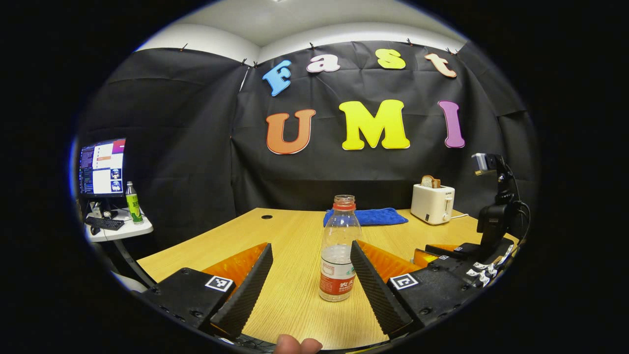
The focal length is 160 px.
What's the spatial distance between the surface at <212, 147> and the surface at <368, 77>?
Approx. 99.4 centimetres
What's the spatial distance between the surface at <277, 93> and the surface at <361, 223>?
Approx. 98.8 centimetres
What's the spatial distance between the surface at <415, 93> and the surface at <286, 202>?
Approx. 96.3 centimetres
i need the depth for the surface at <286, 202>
Approx. 78.5 centimetres
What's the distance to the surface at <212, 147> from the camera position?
Approx. 74.4 centimetres
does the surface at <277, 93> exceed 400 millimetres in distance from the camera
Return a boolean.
True
